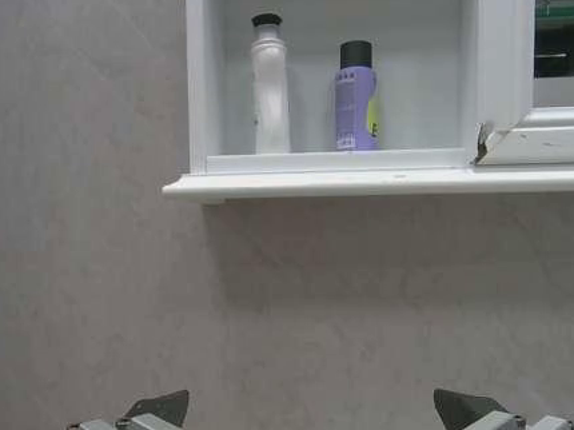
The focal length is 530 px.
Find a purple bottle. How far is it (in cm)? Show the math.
Location: (355, 78)
Opposite edges: (336, 96), (374, 95)
Size in pixels = √((374 − 336)² + (96 − 95)²) = 38 px
Actual size ≈ 4.1 cm
Distance from the camera = focal length × actual size ÷ size in pixels = 530 × 4.1 ÷ 38 = 57.2 cm
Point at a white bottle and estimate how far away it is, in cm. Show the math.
Location: (270, 48)
Opposite edges: (254, 84), (286, 83)
Size in pixels = √((286 − 254)² + (84 − 83)²) = 32 px
Actual size ≈ 3.4 cm
Distance from the camera = focal length × actual size ÷ size in pixels = 530 × 3.4 ÷ 32 = 56.3 cm
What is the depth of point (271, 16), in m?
0.543
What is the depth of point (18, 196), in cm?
67.2
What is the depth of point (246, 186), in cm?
49.7
